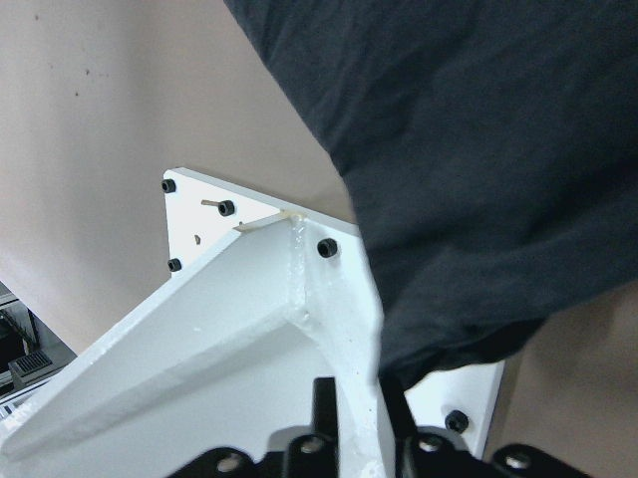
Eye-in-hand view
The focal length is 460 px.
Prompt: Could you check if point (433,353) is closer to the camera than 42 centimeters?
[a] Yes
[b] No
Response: [a] Yes

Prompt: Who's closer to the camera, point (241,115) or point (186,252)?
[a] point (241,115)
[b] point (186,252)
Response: [a] point (241,115)

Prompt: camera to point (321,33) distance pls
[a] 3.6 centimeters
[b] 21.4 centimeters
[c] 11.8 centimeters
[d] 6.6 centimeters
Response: [b] 21.4 centimeters

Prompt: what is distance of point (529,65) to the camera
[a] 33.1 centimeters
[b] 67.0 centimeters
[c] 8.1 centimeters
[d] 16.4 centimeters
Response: [d] 16.4 centimeters

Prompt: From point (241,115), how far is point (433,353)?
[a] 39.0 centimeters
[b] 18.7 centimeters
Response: [b] 18.7 centimeters

